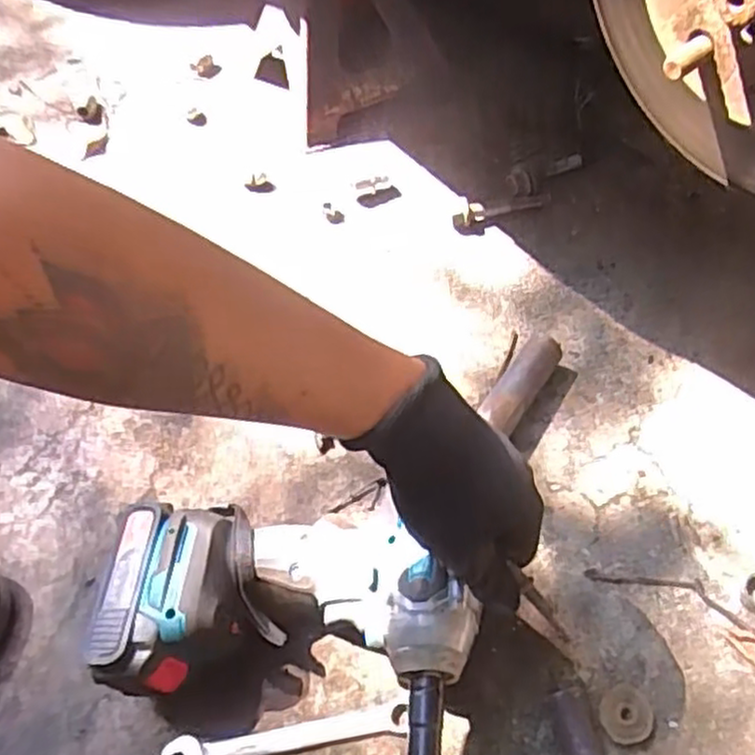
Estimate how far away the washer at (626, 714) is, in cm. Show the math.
Edges: (626, 683), (626, 746)
True span ≈ 4.2 cm
Apparent span = 746 − 683 = 63 px
Focal length ≈ 750 px
Distance = focal length × true span / apparent span = 750 × 4.2 / 63 = 50.0 cm
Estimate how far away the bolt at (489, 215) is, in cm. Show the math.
Edges: (452, 217), (548, 203)
True span ≈ 9.5 cm
Apparent span = √((548 − 452)² + (217 − 203)²) = 97 px
Distance = focal length × true span / apparent span = 750 × 9.5 / 97 = 73.5 cm
